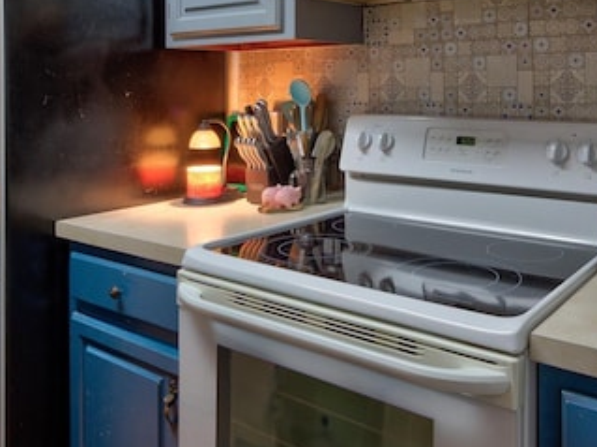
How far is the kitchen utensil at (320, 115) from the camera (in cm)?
198.5
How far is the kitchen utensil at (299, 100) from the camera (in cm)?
194.2
